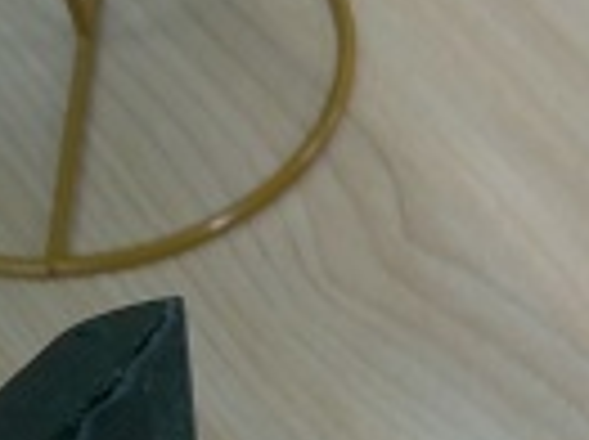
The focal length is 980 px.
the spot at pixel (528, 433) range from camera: 0.234 metres
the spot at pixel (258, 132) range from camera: 0.287 metres
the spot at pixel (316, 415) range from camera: 0.240 metres
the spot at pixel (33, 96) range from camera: 0.297 metres
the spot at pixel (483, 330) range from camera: 0.250 metres
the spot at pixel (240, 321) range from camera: 0.256 metres
